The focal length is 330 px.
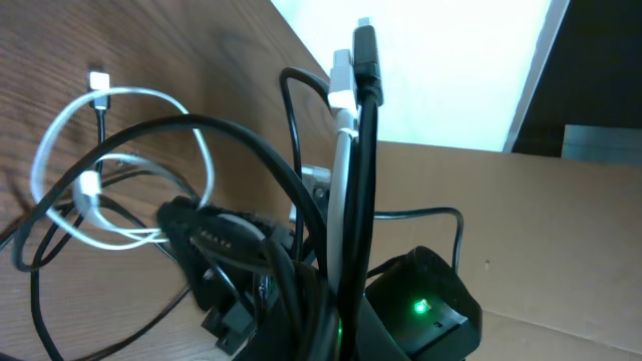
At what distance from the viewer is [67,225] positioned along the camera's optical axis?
27.1 centimetres

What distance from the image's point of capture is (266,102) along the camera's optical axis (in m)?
0.502

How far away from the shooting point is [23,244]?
247mm

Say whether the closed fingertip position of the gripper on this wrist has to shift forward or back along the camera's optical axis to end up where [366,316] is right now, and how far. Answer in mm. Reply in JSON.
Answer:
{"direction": "back", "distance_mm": 27}

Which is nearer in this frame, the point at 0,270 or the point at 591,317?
the point at 0,270

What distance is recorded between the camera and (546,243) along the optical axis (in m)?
0.792

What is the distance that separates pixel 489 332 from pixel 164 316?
0.746 m

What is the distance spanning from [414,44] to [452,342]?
0.446 m

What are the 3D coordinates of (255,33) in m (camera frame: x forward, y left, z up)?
(0.457, 0.096, 0.208)

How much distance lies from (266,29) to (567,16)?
41.6 cm

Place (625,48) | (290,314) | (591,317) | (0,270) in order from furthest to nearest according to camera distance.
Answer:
(591,317), (625,48), (0,270), (290,314)

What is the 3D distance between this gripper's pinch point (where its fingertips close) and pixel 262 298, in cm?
11.5

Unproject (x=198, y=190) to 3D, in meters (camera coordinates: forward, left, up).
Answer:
(0.406, 0.156, -0.011)

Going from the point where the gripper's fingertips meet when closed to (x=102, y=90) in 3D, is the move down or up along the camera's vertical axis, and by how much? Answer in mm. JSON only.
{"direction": "up", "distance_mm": 114}

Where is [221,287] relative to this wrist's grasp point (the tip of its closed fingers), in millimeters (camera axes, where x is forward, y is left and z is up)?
(122, 67, -37)

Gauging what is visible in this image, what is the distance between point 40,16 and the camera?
24.2 cm

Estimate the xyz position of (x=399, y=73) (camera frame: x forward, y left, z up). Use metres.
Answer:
(0.605, -0.142, 0.200)

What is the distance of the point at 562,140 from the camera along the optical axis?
79.6cm

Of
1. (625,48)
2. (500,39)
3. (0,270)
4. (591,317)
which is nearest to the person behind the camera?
(0,270)

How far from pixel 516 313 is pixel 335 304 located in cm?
88.6

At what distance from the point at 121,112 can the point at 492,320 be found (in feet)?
2.868

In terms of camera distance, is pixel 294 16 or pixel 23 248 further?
pixel 294 16

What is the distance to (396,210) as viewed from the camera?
3.126 feet

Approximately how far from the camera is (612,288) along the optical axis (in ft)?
2.374

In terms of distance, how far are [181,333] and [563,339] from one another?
2.658 feet

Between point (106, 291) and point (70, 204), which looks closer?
point (70, 204)

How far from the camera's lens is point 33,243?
259 mm
